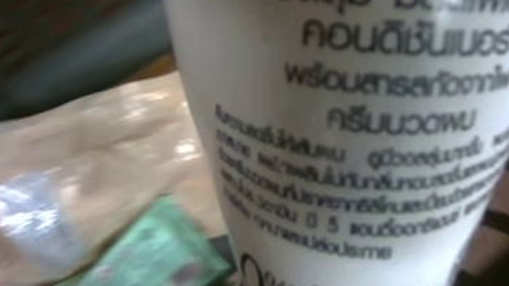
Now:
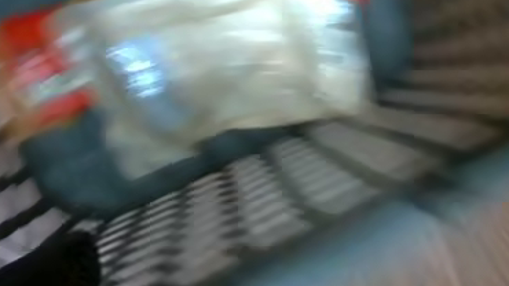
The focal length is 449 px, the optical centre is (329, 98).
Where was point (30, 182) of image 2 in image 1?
out of view
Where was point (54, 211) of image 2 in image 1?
out of view
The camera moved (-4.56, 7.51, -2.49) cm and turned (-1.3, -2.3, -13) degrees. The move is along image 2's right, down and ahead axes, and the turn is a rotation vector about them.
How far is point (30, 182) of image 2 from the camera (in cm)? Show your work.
Same point in image 1: out of view, so can't triangulate
Depth ≈ 35.9 cm
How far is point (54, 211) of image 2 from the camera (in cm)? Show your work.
Same point in image 1: out of view, so can't triangulate
Depth ≈ 36.4 cm
